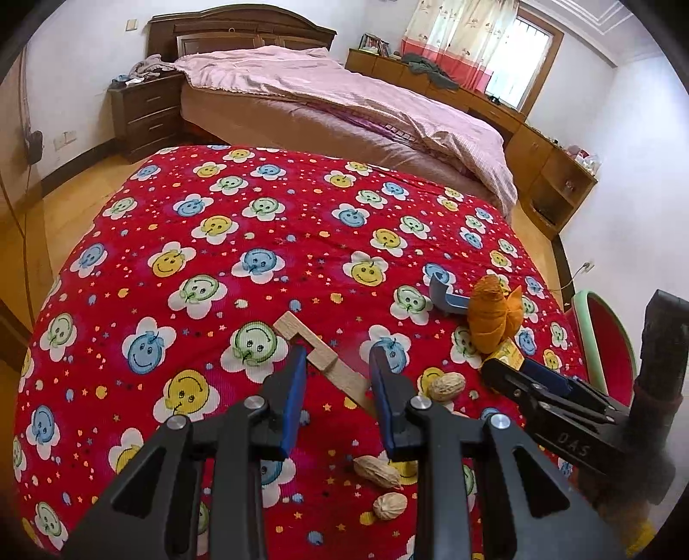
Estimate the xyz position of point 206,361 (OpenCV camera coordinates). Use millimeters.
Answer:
(-81, 46, 139)

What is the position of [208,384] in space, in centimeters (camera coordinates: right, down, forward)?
(-7.7, 5.7, 13.2)

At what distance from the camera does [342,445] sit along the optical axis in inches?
5.07

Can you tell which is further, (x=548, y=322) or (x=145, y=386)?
(x=548, y=322)

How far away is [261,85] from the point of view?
37.29 inches

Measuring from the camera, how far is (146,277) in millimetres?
159

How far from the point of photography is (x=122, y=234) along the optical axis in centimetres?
17.6

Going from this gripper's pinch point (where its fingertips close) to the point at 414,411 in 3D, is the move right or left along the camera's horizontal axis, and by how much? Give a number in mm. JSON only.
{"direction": "right", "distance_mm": 23}

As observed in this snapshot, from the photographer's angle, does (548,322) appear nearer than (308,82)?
Yes

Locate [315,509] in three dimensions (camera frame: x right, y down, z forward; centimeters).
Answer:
(-1.3, 11.7, 10.1)

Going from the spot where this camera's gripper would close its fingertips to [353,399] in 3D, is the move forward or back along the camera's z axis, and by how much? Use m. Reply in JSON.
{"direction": "back", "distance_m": 0.022}

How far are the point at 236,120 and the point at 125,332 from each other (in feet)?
4.231

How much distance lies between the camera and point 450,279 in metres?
0.242

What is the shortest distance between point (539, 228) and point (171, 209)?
9.129ft

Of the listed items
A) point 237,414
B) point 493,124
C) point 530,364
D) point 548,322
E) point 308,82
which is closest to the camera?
point 237,414

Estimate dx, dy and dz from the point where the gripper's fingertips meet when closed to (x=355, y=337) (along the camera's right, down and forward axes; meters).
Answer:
(0.009, 0.000, 0.046)

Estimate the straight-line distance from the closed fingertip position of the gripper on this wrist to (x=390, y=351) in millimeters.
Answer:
57

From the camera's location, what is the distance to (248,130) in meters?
1.044

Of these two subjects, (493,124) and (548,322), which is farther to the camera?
(493,124)

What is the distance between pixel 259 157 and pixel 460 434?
35.1 centimetres

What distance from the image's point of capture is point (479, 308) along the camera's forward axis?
0.603 feet

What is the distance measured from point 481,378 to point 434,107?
187.7cm

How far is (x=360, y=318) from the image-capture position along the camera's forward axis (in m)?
0.187

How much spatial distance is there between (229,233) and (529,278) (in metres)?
0.354

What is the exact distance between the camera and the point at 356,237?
0.796 feet

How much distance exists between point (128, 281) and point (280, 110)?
1051mm

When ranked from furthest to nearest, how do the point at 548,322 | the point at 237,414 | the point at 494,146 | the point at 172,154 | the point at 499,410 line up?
the point at 494,146 → the point at 172,154 → the point at 548,322 → the point at 499,410 → the point at 237,414
